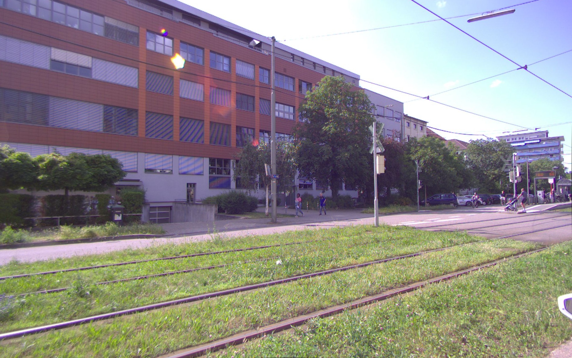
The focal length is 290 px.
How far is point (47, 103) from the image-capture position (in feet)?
84.6

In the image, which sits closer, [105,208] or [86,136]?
[105,208]

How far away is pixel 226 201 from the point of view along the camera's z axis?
75.1 feet

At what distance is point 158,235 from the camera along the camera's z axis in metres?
12.2

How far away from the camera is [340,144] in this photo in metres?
29.5

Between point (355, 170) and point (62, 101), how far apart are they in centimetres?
2871

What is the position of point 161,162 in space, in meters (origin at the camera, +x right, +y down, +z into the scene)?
(-13.75, -1.95, 31.83)

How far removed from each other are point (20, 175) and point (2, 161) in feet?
2.87

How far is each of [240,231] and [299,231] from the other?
2803 millimetres

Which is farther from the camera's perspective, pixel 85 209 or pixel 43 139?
pixel 43 139

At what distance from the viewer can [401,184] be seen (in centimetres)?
4051

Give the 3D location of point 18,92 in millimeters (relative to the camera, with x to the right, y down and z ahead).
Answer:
(-22674, -7171, 24639)

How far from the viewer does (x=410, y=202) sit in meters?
33.6

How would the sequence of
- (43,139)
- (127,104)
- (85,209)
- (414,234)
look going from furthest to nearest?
1. (127,104)
2. (43,139)
3. (85,209)
4. (414,234)

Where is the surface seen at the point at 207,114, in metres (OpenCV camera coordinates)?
(-9.68, -7.69, 35.24)

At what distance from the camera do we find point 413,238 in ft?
28.4

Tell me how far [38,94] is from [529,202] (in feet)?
153

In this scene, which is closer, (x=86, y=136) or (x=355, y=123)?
(x=86, y=136)

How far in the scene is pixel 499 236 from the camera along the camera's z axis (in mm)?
8943

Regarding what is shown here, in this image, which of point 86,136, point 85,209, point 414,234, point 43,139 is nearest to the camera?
point 414,234

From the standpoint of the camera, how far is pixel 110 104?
94.7 ft

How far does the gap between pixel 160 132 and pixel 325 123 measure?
17.8 m

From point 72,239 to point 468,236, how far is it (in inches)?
543
